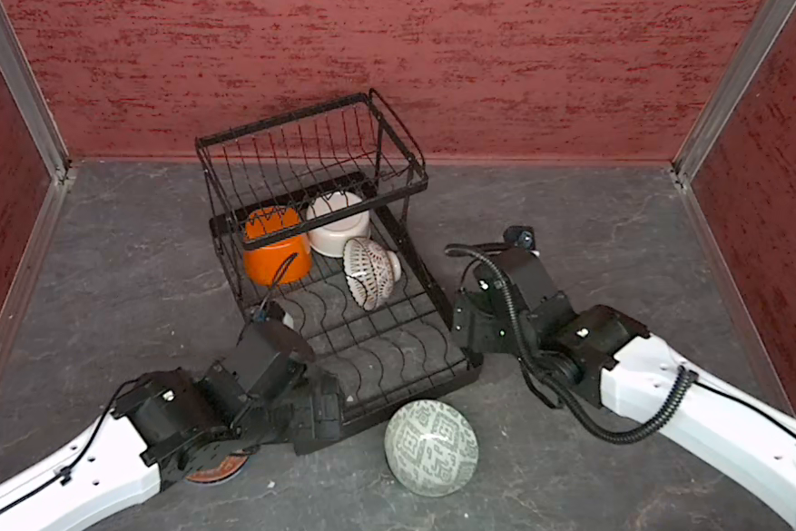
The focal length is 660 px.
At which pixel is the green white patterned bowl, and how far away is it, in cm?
(434, 449), 86.4 cm
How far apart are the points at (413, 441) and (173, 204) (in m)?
0.60
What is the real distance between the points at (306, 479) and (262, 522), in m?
0.08
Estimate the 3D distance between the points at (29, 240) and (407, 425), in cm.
76.0
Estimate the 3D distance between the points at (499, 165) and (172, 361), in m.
0.69
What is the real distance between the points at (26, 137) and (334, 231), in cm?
59.4
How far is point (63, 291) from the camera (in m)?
1.06
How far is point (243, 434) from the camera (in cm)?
57.6
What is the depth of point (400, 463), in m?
0.84
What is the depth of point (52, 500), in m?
0.47
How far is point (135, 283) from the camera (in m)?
1.06
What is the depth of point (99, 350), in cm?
99.3
